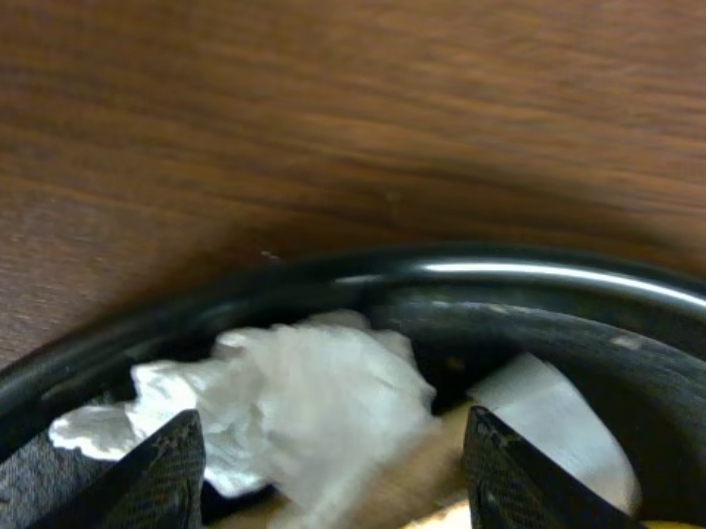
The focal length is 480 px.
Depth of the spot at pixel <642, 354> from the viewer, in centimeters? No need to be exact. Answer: 13 cm
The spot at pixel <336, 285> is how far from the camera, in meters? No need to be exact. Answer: 0.11 m
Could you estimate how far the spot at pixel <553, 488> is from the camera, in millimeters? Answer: 64 mm
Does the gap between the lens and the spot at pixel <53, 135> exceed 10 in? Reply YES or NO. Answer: NO
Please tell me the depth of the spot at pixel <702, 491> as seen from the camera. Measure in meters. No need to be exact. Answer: 0.13 m
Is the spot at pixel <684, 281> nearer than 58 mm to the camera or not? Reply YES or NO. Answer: NO
